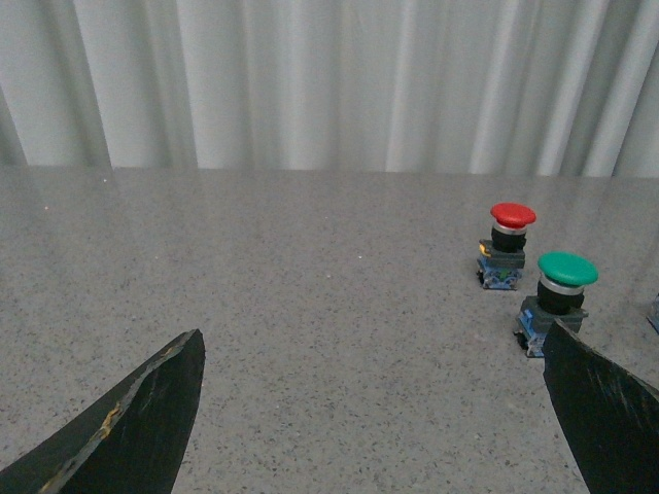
Q: The green button located at (561, 294) vs point (75, 100): is the first one farther from the camera?
(A) No (B) Yes
A: (A)
Q: How far does the camera sit from point (126, 269)?
(A) 1.123 meters (B) 0.415 meters (C) 0.683 meters (D) 1.849 meters
A: (B)
Q: Estimate how far from the lens point (147, 451) is.
(A) 0.114 meters (B) 0.074 meters (C) 0.175 meters
A: (B)
Q: Less than 0.8 meters from the camera: is that where point (252, 294) is?
(A) Yes (B) No
A: (A)
Q: Distance from camera: which is greater, point (587, 171) or point (544, 315)?
(A) point (544, 315) (B) point (587, 171)
A: (B)
Q: how far away is point (413, 40) from the camera in this shot
(A) 0.597 meters (B) 1.221 meters (C) 0.143 meters (D) 0.292 meters
A: (A)
Q: Tell me how far it is between point (252, 294) and the green button located at (561, 294).
(A) 0.138 meters (B) 0.251 meters
A: (B)
